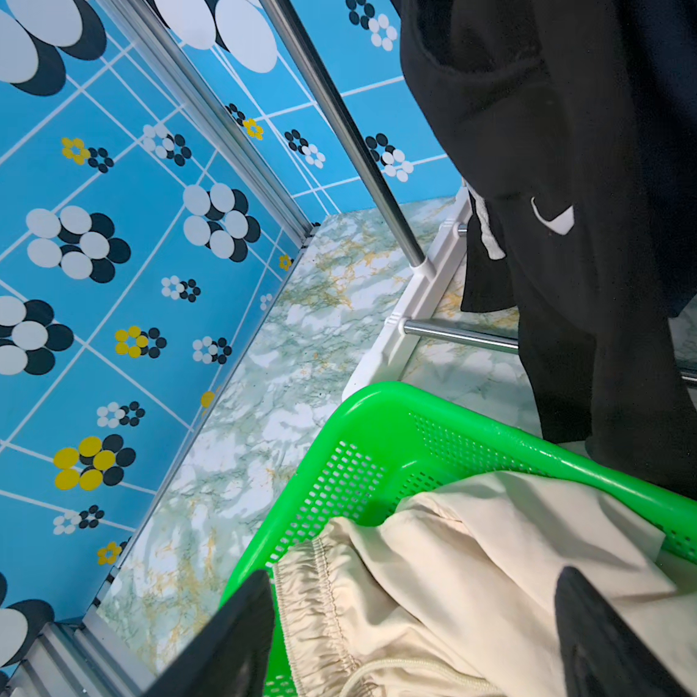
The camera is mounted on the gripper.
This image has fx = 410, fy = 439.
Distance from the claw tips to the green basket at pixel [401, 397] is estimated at 11in.
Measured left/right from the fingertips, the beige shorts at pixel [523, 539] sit 3in right.
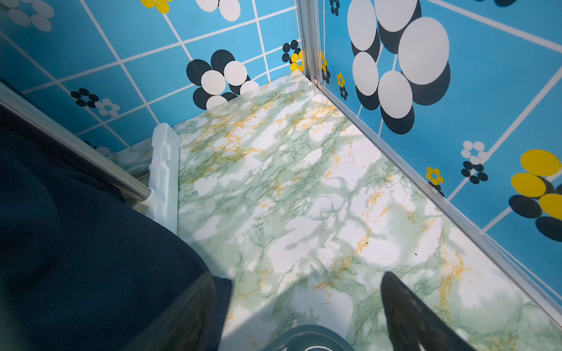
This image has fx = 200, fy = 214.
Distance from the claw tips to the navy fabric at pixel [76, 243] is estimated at 9in.
